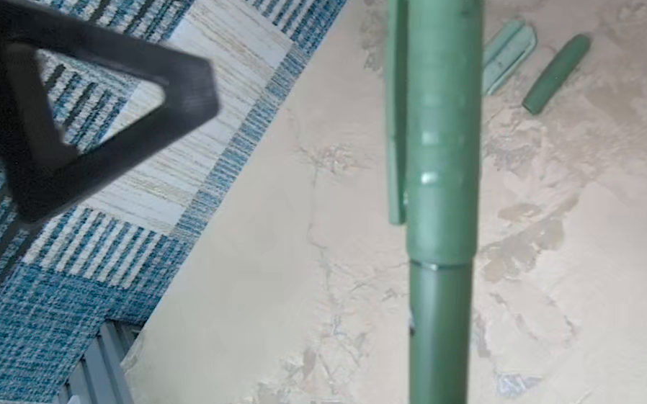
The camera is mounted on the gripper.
Checking: how far is the spot at (99,52) from my camera right now? In centimetres, please. A rough figure will do. Leave out the unit. Answer: 15
From the camera, how far is the spot at (405,5)? In centimetres, please. A rough figure will do. Leave out the unit. Answer: 8
is the spot at (48,397) behind the spot at (529,205) depth-wise
(yes/no) Answer: Yes.
I'd like to know which is nearer the camera: the spot at (132,275) or the spot at (334,297). Answer: spot at (334,297)
Tell me if the spot at (50,128) is nearer to the camera than 8 cm. (yes/no) Answer: No.
Please compute the straight-line distance between the spot at (48,397) and the spot at (334,297). In centimetres, please. A rough figure will do. Leave out the unit. Answer: 41
